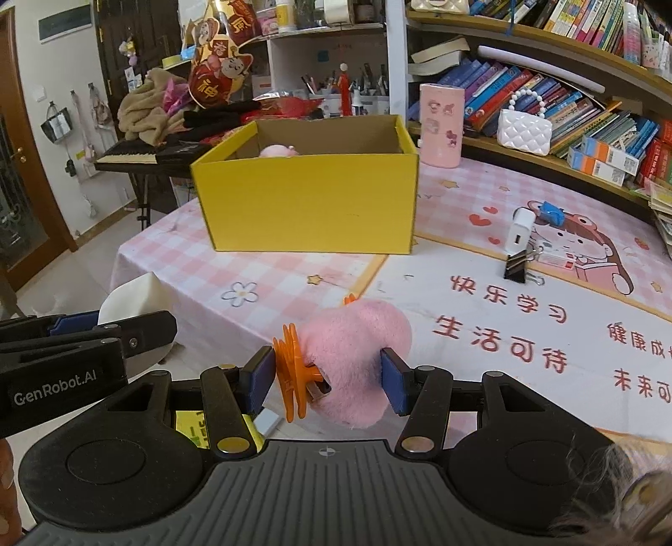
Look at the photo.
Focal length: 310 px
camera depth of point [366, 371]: 129 mm
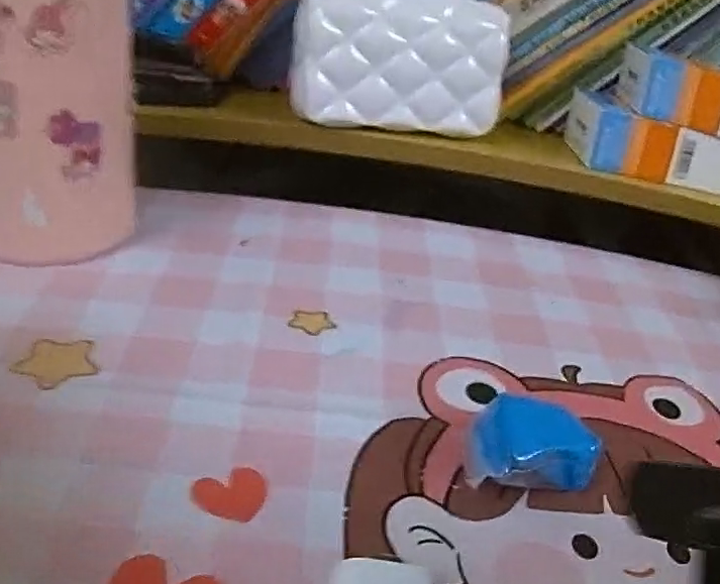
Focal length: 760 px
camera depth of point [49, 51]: 297 mm
